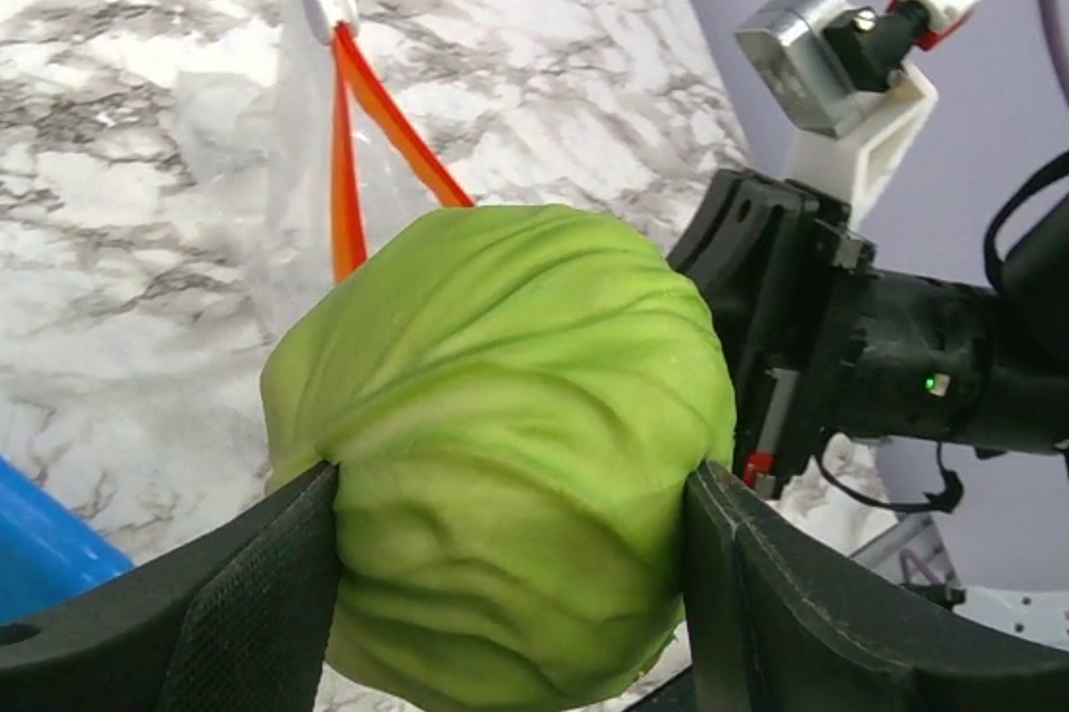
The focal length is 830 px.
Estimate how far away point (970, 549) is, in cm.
83.4
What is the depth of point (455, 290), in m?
0.139
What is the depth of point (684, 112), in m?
0.816
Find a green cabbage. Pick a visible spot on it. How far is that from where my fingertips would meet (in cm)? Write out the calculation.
Where the fingertips would meet: at (511, 476), depth ≈ 14.9 cm
Green cabbage: at (499, 421), depth ≈ 12.5 cm
Ahead = object depth - fingertip depth = 12.5 - 14.9 = -2.4 cm
Right of the fingertips ≈ -0.1 cm
Down from the fingertips ≈ -1.1 cm
Total distance = sqrt(ahead^2 + right^2 + down^2) = sqrt((-2.4)^2 + (-0.1)^2 + (-1.1)^2) = 2.6 cm
